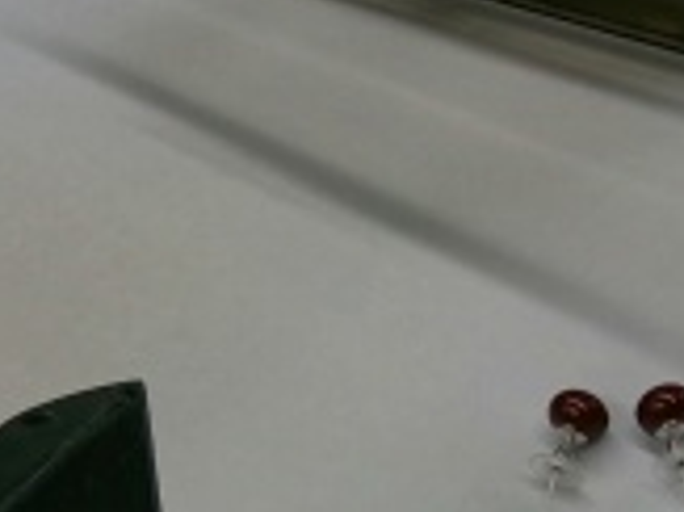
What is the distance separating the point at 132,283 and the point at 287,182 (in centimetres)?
4.7

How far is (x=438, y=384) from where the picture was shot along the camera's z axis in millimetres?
186

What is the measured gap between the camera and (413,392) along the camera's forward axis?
187mm

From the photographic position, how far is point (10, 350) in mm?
237

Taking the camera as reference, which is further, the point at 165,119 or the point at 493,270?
the point at 165,119

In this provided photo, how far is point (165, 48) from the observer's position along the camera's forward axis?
33.0 centimetres

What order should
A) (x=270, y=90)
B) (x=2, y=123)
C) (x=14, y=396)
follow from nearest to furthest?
(x=14, y=396), (x=270, y=90), (x=2, y=123)

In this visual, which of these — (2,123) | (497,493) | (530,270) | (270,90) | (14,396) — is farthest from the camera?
(2,123)

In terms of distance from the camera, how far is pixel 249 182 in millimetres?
258

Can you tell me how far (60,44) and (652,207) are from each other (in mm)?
233

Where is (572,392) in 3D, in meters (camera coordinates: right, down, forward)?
(0.042, 0.025, 0.162)

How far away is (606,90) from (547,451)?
0.379 feet

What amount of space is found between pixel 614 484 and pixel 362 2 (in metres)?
0.206

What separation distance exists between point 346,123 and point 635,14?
3.38 inches

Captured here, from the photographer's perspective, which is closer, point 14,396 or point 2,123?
point 14,396

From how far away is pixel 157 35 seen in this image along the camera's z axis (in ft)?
1.110

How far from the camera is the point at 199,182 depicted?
265 mm

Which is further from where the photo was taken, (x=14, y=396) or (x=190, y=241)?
(x=190, y=241)

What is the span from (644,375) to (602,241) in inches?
1.59

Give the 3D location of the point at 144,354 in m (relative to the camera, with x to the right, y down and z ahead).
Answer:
(-0.044, 0.023, 0.221)

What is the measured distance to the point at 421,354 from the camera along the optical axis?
0.635ft

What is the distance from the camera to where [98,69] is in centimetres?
33.2

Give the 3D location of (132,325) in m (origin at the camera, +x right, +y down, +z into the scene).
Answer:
(-0.049, 0.017, 0.229)
